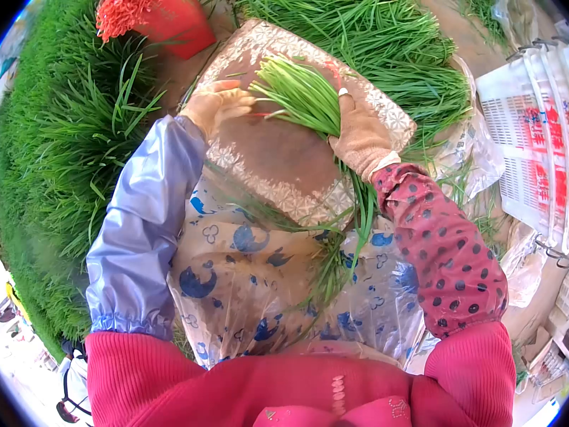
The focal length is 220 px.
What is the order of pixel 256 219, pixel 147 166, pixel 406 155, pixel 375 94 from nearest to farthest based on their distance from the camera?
pixel 147 166 → pixel 375 94 → pixel 256 219 → pixel 406 155

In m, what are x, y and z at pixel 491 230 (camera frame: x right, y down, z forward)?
(0.912, 0.084, 0.633)

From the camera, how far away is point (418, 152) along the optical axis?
0.605 metres

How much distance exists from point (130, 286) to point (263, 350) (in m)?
0.246

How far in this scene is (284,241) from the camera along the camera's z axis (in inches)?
13.56

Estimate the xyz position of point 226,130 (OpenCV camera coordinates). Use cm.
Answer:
(-11.7, -16.6, 40.5)

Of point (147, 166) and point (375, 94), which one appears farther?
point (375, 94)

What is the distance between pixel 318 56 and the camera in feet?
1.126

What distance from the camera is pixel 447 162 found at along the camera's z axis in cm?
57.3

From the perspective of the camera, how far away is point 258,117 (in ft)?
1.270

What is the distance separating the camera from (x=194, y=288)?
261mm

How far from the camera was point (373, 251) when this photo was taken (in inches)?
12.91

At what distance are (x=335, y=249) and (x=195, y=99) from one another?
1.222 ft

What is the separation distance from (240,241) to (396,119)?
366 mm

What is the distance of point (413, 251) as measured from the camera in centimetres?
23.7

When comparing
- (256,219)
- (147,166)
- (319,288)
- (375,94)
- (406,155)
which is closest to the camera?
(147,166)

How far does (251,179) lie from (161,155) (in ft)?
0.674

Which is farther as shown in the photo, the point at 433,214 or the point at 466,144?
the point at 466,144

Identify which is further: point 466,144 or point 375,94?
point 466,144

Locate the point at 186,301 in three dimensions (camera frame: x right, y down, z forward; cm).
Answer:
(-13.7, 12.2, 26.3)

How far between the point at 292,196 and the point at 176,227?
0.229 m

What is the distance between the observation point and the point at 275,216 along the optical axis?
0.483 metres

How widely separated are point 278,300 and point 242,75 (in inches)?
16.76
